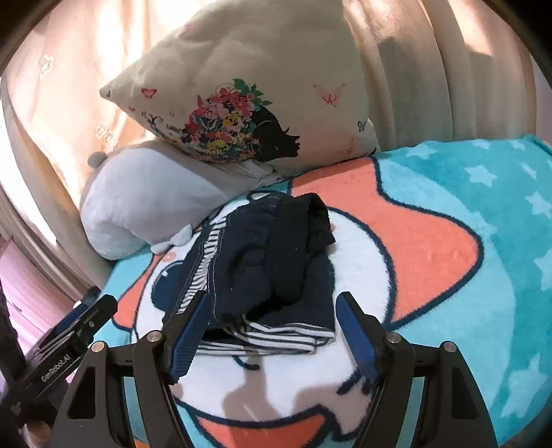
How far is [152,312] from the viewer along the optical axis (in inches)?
9.66

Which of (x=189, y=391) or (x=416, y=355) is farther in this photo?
(x=189, y=391)

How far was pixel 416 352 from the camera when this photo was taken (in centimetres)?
6.3

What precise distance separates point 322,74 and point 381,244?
19.8cm

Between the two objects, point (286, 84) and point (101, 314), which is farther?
point (286, 84)

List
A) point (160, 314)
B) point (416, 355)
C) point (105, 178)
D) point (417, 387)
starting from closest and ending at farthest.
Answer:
point (416, 355) < point (417, 387) < point (160, 314) < point (105, 178)

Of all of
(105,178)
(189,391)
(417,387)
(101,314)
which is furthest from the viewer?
(105,178)

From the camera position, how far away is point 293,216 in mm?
187

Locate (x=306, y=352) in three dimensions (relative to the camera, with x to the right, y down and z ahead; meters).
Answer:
(0.025, 0.086, 0.140)

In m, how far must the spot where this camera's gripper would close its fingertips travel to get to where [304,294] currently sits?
0.040

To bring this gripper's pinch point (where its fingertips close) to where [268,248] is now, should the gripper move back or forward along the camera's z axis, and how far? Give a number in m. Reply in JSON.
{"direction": "forward", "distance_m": 0.043}

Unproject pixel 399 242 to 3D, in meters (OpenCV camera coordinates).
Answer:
(0.122, 0.005, 0.179)

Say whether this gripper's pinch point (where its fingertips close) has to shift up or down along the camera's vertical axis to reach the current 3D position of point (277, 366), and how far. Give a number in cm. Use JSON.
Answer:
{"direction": "down", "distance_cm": 6.4}

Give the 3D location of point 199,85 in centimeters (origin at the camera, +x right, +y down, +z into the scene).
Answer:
(-8.5, -17.7, 18.9)

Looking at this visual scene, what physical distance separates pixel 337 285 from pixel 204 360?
0.473 ft

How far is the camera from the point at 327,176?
0.289 m

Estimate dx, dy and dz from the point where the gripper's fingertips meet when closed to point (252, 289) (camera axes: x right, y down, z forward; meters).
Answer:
(-0.016, 0.001, 0.018)

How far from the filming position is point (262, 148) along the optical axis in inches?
10.77

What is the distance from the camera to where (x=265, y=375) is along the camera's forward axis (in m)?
0.142

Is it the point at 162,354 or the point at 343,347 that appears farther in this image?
the point at 343,347

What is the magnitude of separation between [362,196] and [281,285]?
0.519 ft

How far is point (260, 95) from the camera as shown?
20.3cm

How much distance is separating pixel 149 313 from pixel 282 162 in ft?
0.964

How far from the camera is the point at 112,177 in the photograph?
280 millimetres

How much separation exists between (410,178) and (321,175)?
132mm

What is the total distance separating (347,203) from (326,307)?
0.459 feet

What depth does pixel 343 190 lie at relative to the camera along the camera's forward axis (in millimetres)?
257
